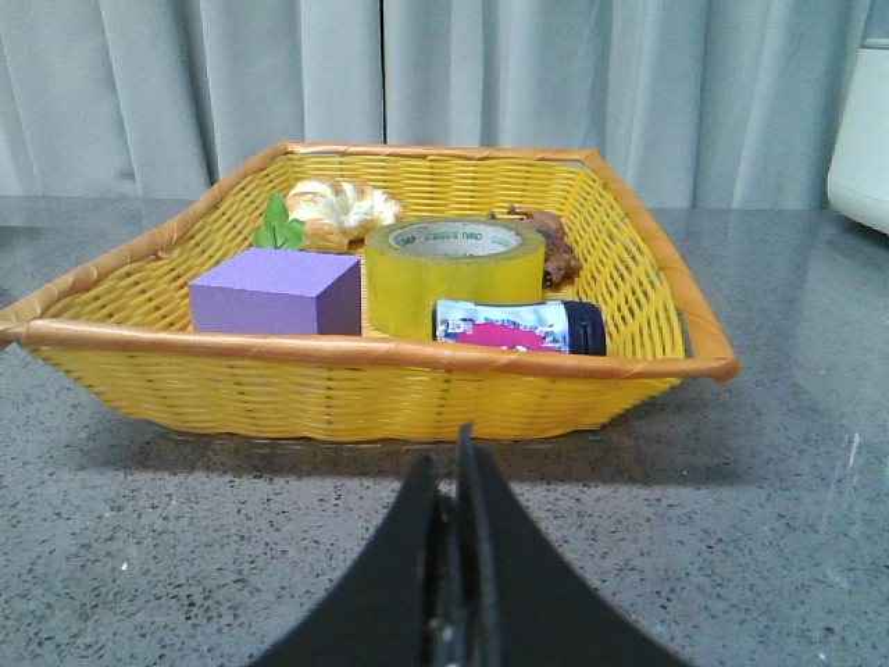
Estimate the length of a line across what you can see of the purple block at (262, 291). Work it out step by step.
Real size ≈ 8.0 cm
Opposite edges: (189, 291), (360, 291)
Size in the image = 360 - 189 = 171 px
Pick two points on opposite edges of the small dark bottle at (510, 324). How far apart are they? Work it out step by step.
Real size ≈ 7.8 cm
Opposite edges: (433, 320), (605, 329)
Size in the image = sqrt((605 - 433)^2 + (329 - 320)^2) = 172 px
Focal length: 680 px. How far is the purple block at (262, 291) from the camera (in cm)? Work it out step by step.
Distance = focal length * real size / size in the image = 680 * 8.0 / 171 = 31.8 cm
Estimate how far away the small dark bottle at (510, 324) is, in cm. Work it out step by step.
Distance = focal length * real size / size in the image = 680 * 7.8 / 172 = 30.8 cm
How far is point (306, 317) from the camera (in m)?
0.295
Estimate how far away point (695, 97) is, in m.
0.712
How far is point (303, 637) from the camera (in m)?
0.066
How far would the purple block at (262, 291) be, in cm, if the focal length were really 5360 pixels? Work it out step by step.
Distance = focal length * real size / size in the image = 5360 * 8.0 / 171 = 250.8 cm
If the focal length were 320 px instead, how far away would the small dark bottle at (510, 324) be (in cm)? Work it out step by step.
Distance = focal length * real size / size in the image = 320 * 7.8 / 172 = 14.5 cm
